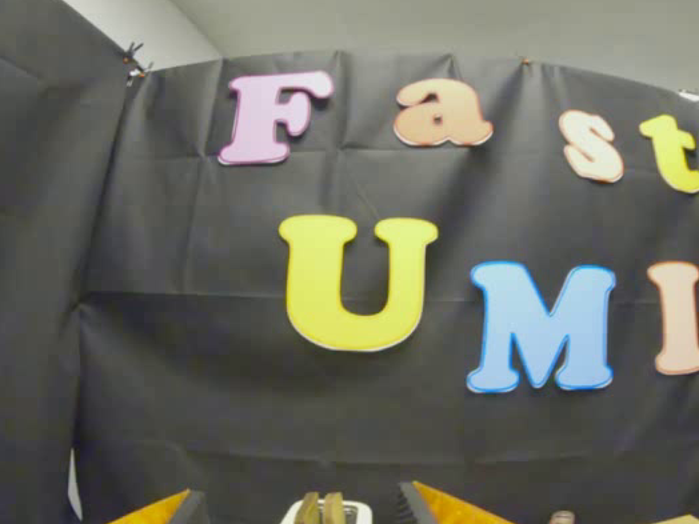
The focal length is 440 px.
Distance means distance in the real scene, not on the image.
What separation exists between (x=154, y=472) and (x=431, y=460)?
1.883 ft

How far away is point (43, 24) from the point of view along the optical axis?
2.083 feet

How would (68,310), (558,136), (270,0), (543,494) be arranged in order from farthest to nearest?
(270,0)
(558,136)
(68,310)
(543,494)

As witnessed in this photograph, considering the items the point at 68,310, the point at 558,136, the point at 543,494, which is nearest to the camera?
the point at 543,494

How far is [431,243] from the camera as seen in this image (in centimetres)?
81.5

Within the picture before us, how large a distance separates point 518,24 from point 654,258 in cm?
222.4

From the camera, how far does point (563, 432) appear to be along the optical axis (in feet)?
2.223

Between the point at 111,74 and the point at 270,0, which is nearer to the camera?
the point at 111,74

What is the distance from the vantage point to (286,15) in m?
2.435

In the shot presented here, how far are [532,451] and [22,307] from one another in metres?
1.015

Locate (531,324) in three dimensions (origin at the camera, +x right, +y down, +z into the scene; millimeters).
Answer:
(347, 125, 746)

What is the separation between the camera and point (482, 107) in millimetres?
903

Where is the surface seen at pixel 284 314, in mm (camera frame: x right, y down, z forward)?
(-124, 113, 802)

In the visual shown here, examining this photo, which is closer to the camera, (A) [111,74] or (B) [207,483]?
(B) [207,483]

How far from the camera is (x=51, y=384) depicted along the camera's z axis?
657mm

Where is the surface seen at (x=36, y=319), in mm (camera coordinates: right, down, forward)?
(-598, 111, 652)

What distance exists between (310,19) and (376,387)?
9.061ft

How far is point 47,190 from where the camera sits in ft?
2.306

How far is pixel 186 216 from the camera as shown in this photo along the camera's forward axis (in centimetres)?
89.4

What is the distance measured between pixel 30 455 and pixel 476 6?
3.035 meters

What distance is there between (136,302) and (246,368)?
307mm

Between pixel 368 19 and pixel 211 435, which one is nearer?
pixel 211 435

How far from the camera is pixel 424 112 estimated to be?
35.85 inches
